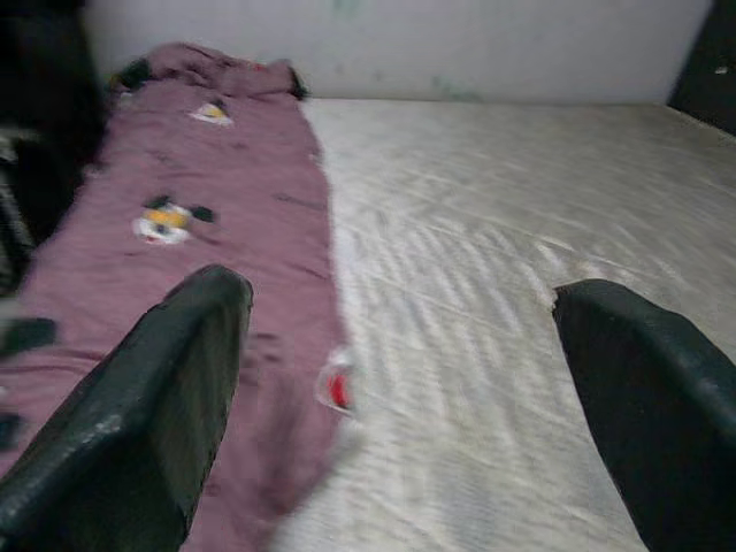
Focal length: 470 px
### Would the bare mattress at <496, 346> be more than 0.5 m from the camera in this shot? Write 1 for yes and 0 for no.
1

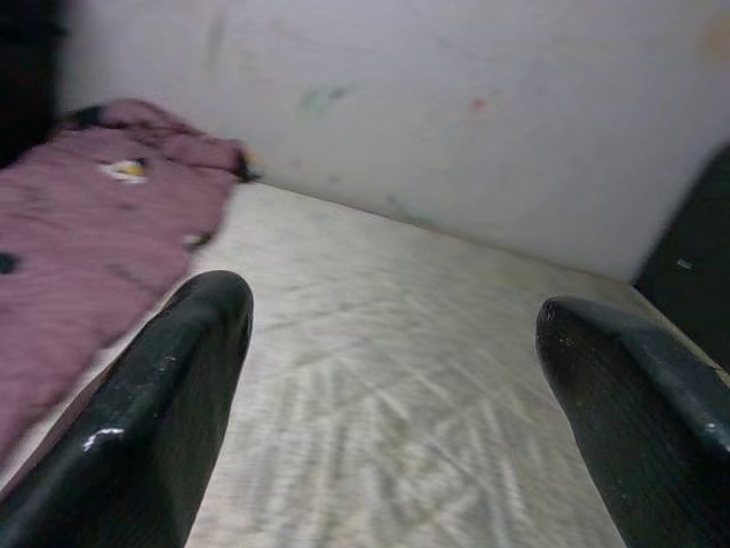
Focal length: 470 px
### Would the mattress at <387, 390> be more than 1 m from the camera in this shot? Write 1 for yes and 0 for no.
0

